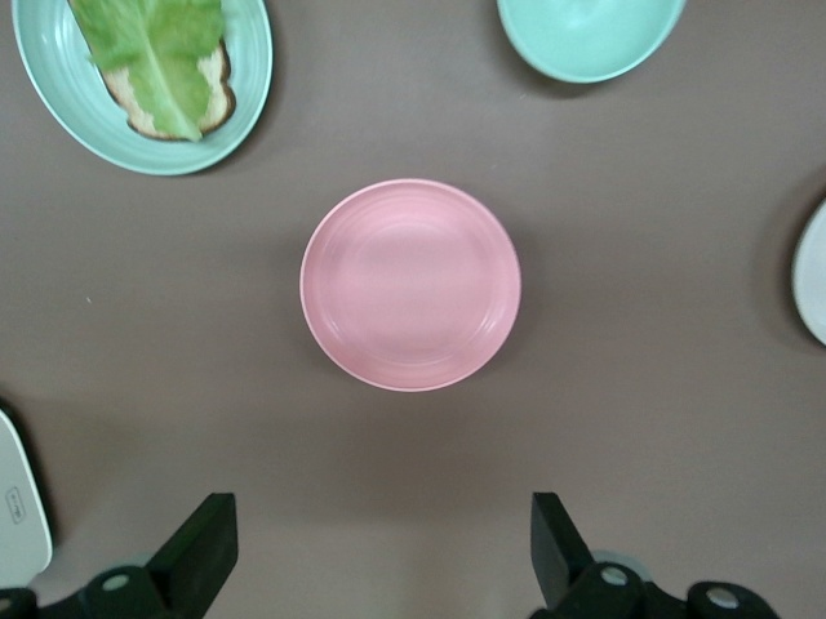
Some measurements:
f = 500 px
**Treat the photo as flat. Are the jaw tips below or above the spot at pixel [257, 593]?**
Above.

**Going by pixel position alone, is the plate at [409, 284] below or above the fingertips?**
Above.

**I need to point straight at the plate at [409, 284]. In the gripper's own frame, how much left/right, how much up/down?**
Right by 0.003 m, then up by 0.064 m.

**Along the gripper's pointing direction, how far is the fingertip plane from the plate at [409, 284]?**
0.315 m.

